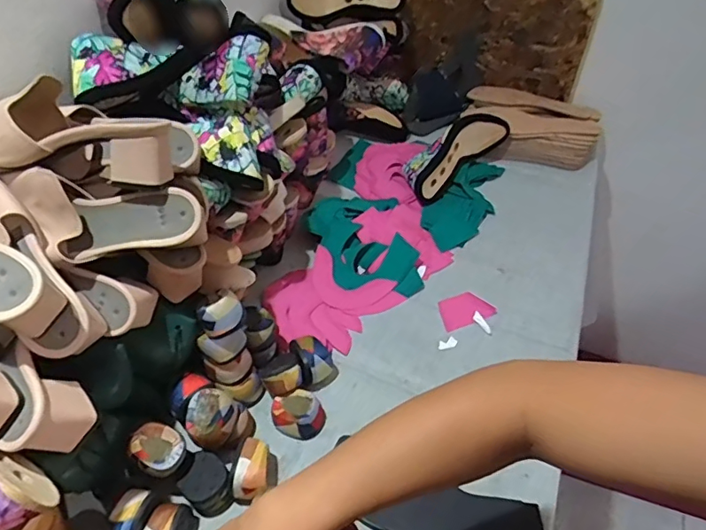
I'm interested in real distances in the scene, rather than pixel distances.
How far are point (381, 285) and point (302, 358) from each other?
189 mm

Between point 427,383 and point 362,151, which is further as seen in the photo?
point 362,151

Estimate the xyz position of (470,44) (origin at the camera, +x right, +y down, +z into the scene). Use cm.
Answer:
(24.8, -46.3, 110.7)

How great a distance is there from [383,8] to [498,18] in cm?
23.1

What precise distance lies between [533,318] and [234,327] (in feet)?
1.401

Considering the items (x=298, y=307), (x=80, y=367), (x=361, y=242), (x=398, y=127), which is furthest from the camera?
(x=398, y=127)

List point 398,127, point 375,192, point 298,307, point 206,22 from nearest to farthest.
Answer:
point 206,22, point 298,307, point 375,192, point 398,127

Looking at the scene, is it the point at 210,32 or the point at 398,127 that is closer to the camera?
the point at 210,32

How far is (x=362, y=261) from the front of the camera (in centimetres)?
81.6

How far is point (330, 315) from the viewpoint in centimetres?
76.5

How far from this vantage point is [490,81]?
3.718 ft

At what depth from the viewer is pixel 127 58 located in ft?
2.128

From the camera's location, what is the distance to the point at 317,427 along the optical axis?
0.649 metres

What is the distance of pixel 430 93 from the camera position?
1119mm

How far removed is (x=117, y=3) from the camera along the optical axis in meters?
0.628

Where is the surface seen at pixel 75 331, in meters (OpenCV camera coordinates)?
(-0.252, 0.060, 0.482)

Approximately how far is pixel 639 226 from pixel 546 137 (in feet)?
2.026

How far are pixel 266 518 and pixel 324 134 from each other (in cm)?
67.0

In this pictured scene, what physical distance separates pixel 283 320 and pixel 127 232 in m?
0.281

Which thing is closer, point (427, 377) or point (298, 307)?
point (427, 377)

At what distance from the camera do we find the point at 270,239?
75.6 centimetres

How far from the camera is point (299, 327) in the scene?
29.21 inches

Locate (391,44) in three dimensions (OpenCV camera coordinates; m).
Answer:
(0.079, -0.443, 1.062)
